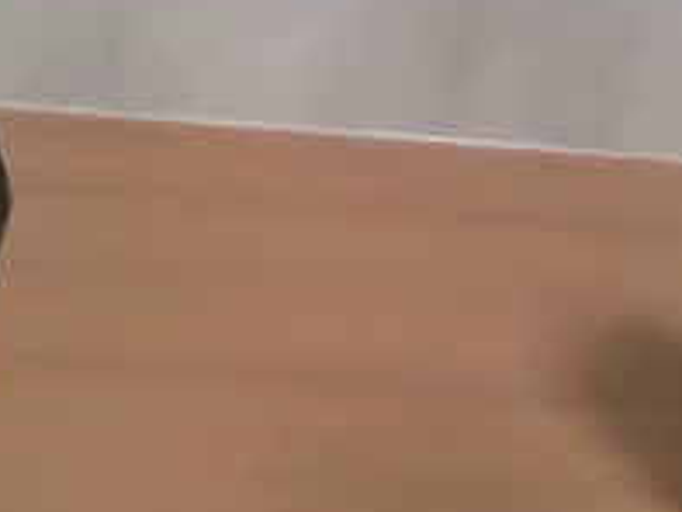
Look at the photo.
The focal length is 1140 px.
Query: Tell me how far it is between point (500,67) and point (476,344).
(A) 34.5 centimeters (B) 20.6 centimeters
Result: (A) 34.5 centimeters
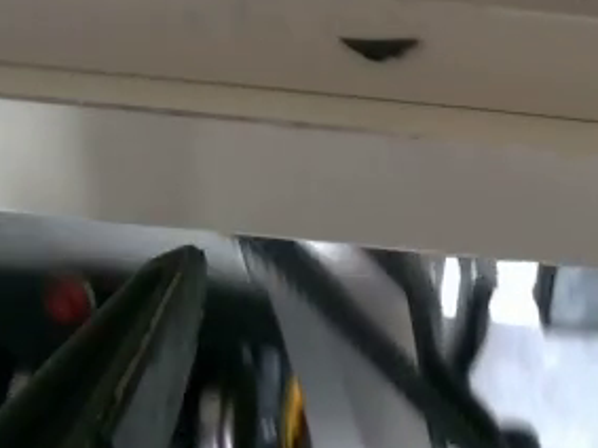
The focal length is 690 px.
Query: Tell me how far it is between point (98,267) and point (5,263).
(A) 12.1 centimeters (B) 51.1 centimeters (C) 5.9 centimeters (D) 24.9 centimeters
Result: (C) 5.9 centimeters
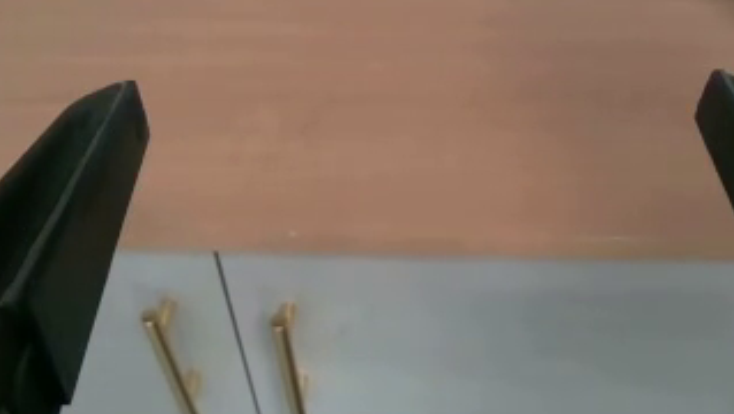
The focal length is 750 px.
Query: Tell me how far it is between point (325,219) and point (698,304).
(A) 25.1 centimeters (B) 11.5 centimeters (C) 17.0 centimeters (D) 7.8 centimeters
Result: (A) 25.1 centimeters
